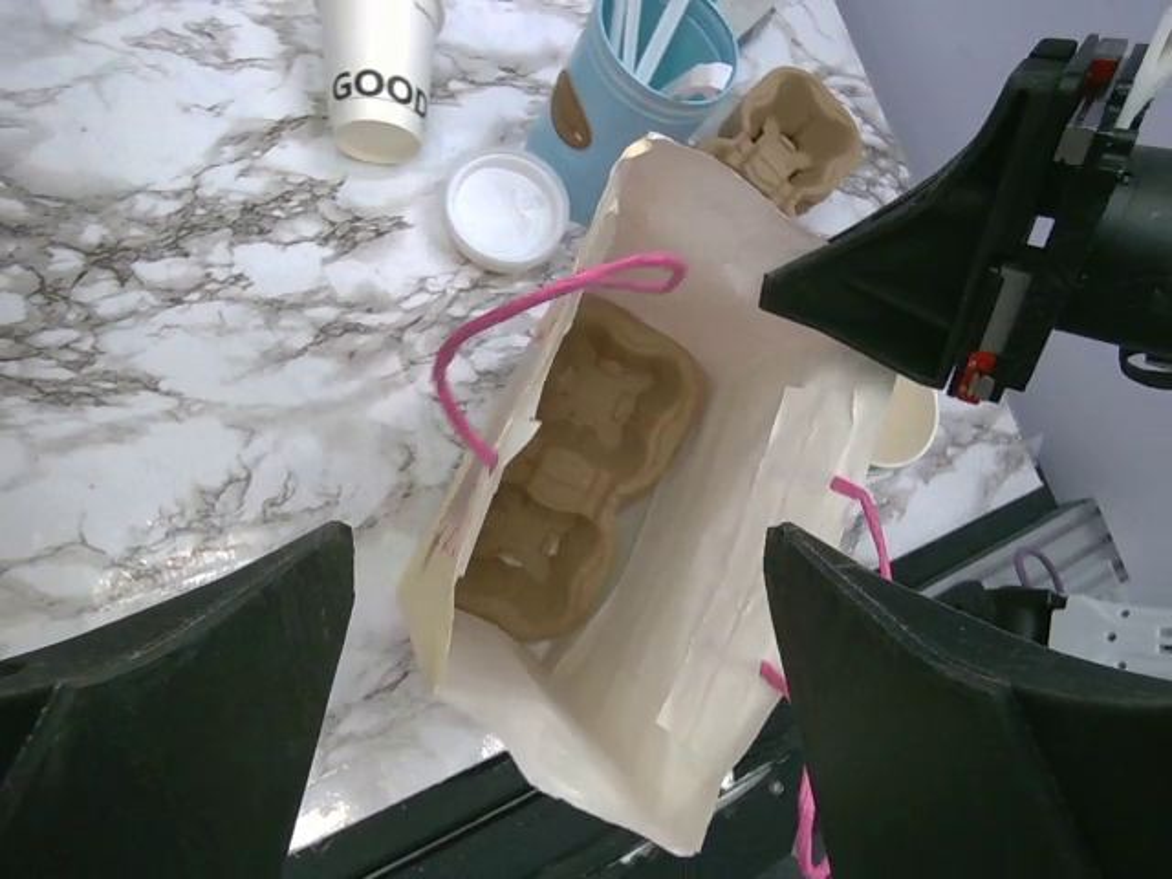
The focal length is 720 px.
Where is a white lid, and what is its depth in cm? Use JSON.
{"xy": [506, 202], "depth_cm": 54.4}
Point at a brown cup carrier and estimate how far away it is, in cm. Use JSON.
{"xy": [788, 138], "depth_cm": 62.8}
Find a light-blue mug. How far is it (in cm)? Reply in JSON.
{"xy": [599, 110], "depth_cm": 48.3}
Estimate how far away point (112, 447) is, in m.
0.427
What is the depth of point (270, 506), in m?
0.453
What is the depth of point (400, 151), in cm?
51.8
